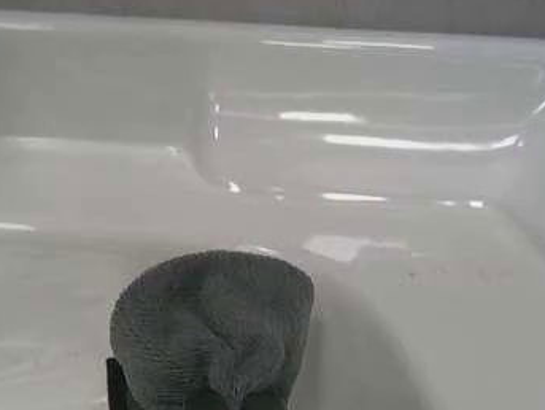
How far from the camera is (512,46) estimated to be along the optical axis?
37.4 centimetres

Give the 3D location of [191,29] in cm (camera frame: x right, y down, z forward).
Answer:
(-4.6, -9.7, 35.0)

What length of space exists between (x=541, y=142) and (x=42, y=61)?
0.935ft

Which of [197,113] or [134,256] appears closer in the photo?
[134,256]

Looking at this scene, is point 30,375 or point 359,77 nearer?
point 30,375

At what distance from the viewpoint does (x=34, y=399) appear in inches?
12.05

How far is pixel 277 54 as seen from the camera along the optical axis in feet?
1.168

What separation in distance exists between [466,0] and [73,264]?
10.31 inches

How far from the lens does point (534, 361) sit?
0.265m

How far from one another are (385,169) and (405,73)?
55 millimetres

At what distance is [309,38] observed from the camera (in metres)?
0.358

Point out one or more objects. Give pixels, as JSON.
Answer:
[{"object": "washbasin", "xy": [447, 275]}, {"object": "towel", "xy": [213, 329]}]

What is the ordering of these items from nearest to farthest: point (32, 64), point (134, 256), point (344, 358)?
point (344, 358), point (134, 256), point (32, 64)

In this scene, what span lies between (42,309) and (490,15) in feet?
0.978

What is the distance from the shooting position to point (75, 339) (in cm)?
30.5

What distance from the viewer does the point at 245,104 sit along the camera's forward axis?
36.0 cm

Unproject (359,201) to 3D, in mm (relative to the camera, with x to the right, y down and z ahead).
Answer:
(47, -1, 348)

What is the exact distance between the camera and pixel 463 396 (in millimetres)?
246
